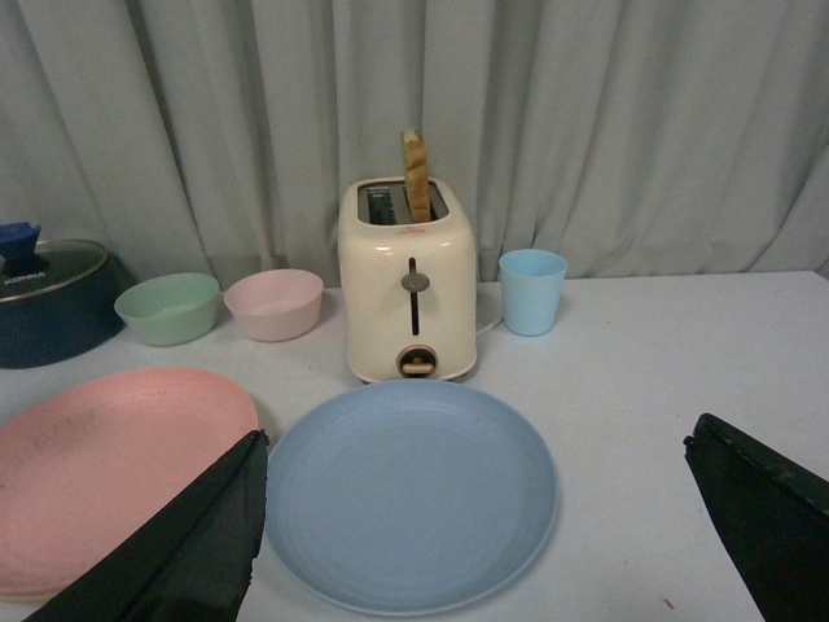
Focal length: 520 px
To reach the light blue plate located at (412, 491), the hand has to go left.
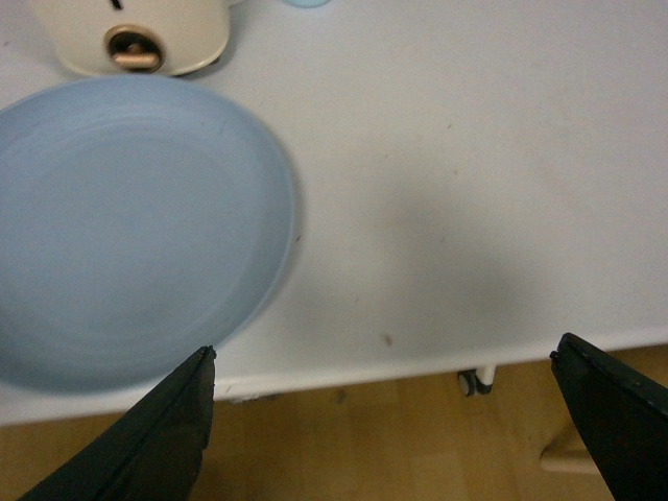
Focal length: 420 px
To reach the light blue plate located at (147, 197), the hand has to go left.
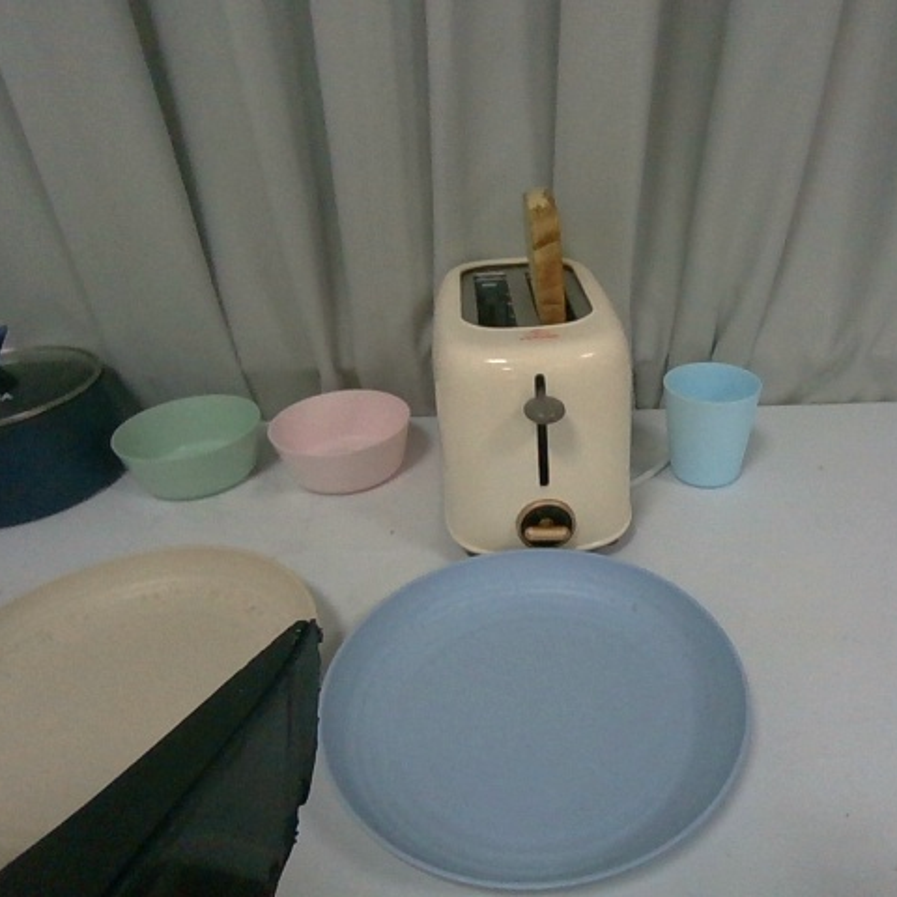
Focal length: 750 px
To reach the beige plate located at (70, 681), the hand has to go left.
